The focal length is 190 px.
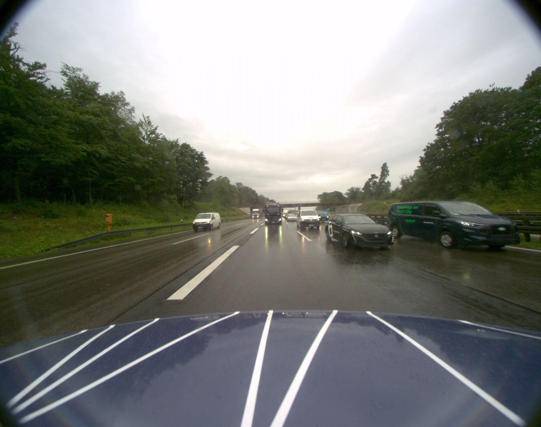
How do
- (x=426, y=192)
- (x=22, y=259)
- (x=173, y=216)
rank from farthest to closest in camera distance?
(x=426, y=192) → (x=173, y=216) → (x=22, y=259)

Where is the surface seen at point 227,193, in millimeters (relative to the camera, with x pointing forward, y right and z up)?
(73716, -16952, 8703)

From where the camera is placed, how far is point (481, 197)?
34.8 m

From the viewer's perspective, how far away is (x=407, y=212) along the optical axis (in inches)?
378

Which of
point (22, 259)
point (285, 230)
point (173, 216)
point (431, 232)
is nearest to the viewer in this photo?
point (431, 232)

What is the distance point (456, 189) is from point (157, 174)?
61.6 metres

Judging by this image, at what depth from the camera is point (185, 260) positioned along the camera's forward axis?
286 inches

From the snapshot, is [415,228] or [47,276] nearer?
[47,276]

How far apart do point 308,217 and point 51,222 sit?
67.1ft

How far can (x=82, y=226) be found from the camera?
1534 cm

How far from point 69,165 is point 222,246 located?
1669 cm

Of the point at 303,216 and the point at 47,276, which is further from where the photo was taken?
the point at 303,216

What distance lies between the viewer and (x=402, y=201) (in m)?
69.6

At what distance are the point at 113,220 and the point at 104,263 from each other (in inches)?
549

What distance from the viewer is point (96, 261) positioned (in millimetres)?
7492

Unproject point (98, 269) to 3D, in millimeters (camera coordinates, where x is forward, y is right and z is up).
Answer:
(6439, -5862, -1824)

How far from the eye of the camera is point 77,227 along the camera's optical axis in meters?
14.7

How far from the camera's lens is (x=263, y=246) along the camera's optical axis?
32.1ft

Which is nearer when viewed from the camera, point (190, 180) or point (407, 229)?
point (407, 229)

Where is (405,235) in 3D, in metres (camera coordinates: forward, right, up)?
(9.77, 6.89, -1.04)

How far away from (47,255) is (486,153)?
63.3m

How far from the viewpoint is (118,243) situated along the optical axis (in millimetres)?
13527

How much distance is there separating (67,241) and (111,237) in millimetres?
3595
